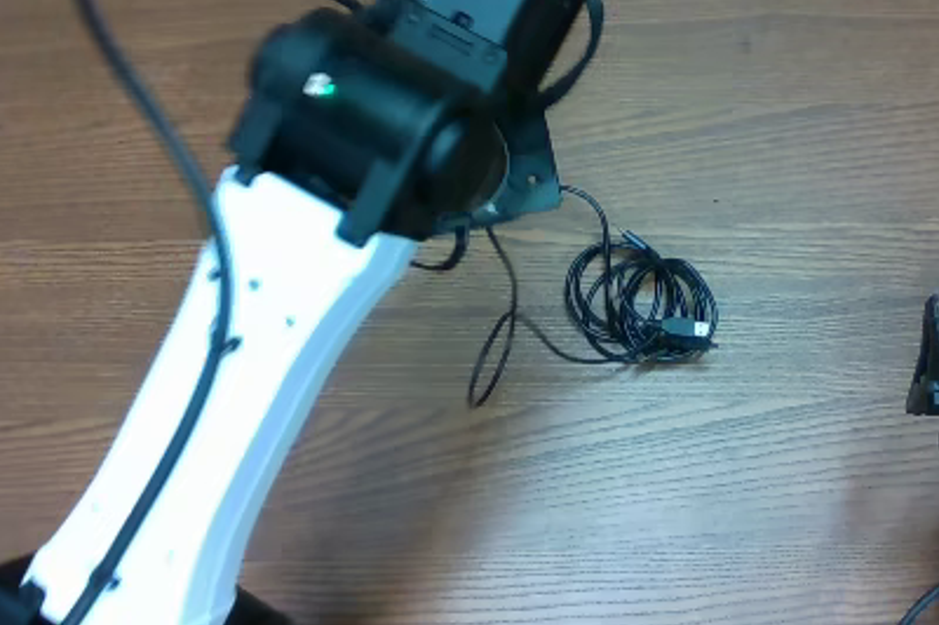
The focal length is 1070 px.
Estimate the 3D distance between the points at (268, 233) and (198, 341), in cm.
4.7
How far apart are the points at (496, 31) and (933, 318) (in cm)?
43.4
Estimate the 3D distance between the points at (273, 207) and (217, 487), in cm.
10.1
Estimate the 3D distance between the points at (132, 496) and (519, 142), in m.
0.259
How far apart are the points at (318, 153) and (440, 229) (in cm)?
18.3
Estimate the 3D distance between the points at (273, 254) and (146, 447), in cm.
8.4
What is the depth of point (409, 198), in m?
0.384
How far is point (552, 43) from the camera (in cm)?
46.2
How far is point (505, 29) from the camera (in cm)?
43.0
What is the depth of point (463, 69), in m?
0.429
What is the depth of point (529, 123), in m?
0.554
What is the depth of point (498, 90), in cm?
44.7
